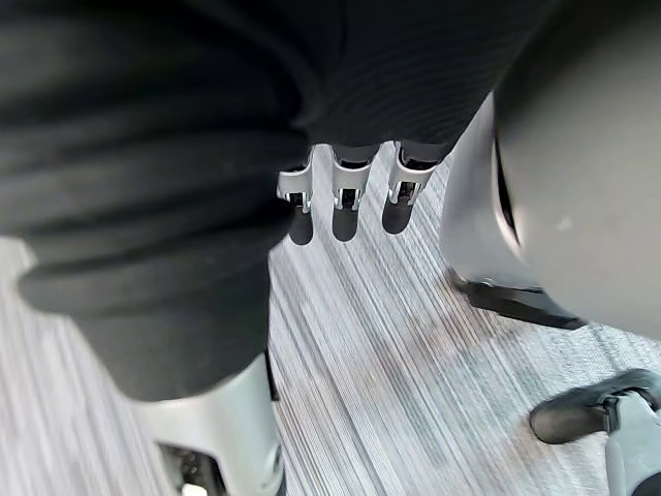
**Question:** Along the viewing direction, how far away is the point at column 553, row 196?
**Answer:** 5.0 in

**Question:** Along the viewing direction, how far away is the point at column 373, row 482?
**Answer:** 22.7 in

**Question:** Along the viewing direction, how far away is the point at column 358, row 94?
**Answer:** 2.7 in

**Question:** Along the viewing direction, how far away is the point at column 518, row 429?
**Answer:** 20.8 in

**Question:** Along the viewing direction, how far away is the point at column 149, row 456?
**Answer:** 27.9 in

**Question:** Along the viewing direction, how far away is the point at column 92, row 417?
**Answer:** 30.2 in

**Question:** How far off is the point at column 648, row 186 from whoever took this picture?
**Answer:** 3.9 in

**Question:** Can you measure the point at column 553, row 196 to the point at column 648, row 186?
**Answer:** 1.2 in

